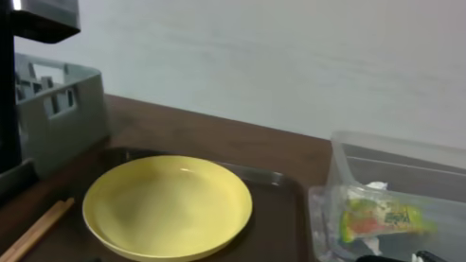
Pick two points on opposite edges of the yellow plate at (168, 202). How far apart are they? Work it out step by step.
Actual size ≈ 18.0 cm
Edges: (82, 209), (251, 209)
Size in pixels = 251 − 82 = 169 px
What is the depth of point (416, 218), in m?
0.317
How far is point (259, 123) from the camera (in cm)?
62.3
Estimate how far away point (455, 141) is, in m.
0.563
